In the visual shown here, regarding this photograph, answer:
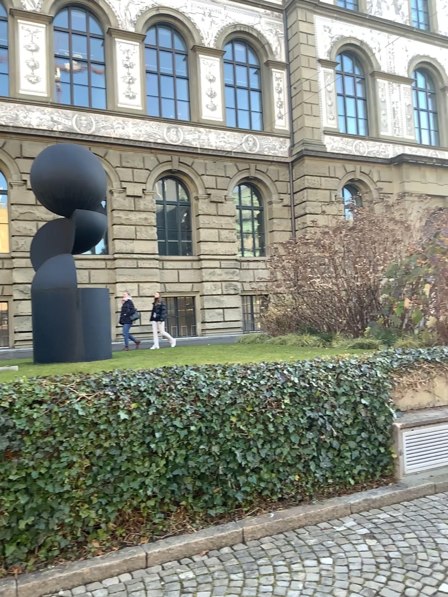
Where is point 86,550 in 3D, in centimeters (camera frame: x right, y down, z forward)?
(-95, 179, 343)

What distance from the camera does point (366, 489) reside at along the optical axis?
4.37 m

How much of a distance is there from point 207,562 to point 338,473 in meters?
1.57

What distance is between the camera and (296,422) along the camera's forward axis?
4301 mm

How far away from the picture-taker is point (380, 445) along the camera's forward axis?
4.62 m

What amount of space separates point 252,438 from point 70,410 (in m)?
1.50

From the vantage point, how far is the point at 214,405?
403 cm

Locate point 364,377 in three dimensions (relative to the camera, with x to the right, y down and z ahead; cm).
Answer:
(133, 81, 469)

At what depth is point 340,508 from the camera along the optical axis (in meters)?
4.04

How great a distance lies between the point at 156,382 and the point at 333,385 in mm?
1687

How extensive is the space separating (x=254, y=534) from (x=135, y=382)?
1.42 meters

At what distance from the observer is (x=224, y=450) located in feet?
13.0

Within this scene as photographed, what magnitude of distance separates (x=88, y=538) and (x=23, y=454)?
0.76m

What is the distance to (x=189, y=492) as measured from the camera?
3799 mm

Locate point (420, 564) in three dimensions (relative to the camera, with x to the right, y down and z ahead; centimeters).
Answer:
(127, 176, 319)

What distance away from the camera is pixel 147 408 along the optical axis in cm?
377

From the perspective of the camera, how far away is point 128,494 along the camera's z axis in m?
3.59
